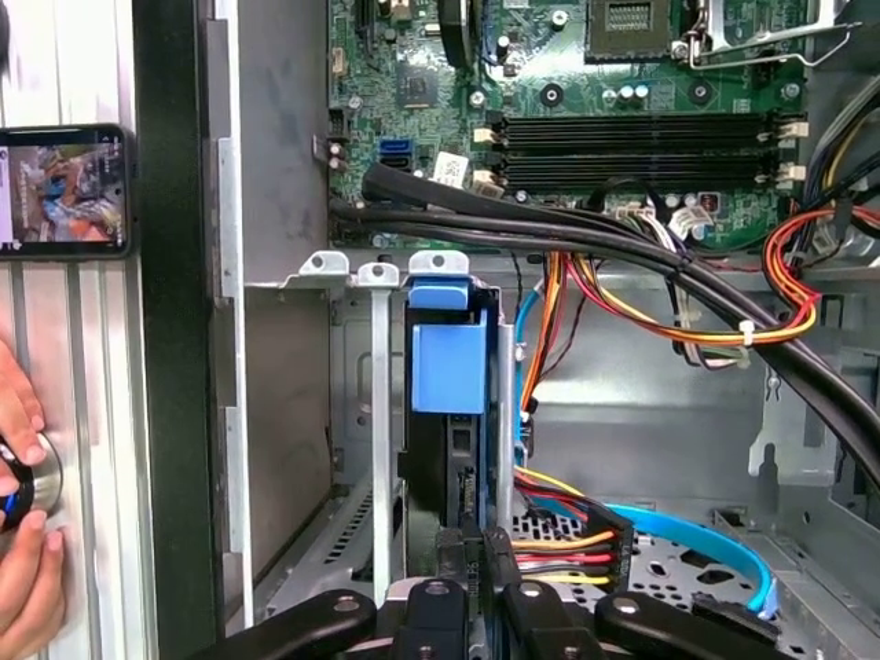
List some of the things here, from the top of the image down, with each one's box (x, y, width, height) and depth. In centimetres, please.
1. green motherboard: [329, 0, 479, 250], 29.2 cm
2. black RAM slot: [492, 114, 284, 40], 27.8 cm
3. black smartphone: [0, 124, 135, 137], 32.6 cm
4. black RAM slot: [499, 154, 275, 38], 27.4 cm
5. black cable bundle: [330, 165, 550, 319], 22.5 cm

